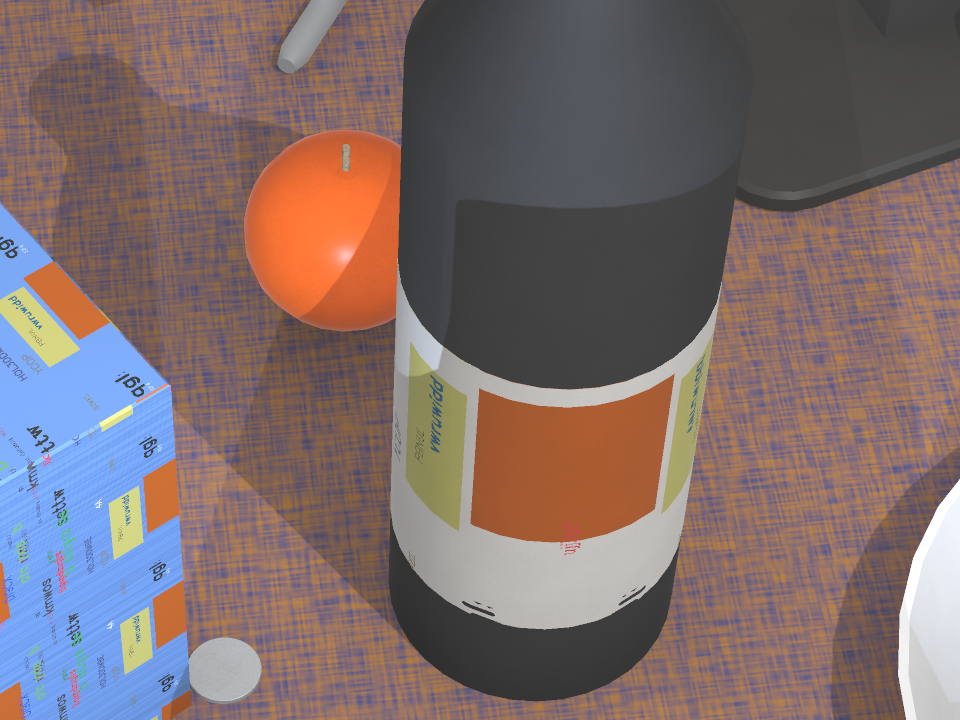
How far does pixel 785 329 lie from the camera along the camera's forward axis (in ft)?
3.368

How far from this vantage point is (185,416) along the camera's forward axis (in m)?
0.995

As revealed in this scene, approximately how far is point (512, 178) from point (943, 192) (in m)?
0.349

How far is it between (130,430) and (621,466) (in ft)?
0.447

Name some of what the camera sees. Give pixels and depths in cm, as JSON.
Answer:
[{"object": "coin", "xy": [224, 670], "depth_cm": 93.4}]

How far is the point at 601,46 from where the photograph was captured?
2.414 ft

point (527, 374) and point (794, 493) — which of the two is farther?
point (794, 493)

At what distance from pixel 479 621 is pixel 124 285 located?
0.645 feet

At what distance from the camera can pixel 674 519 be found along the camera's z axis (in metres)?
0.897

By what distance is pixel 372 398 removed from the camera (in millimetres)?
1002

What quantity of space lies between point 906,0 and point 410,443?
1.024 ft

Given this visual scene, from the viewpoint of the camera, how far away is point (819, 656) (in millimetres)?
948

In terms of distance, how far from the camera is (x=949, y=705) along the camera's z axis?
3.014 feet

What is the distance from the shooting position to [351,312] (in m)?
0.987

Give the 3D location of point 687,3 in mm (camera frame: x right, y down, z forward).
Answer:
(50, -86, 746)

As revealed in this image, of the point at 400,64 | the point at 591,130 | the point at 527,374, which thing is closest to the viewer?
the point at 591,130

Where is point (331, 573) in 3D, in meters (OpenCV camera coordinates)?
(-0.046, 0.066, 0.960)

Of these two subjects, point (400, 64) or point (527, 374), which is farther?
point (400, 64)
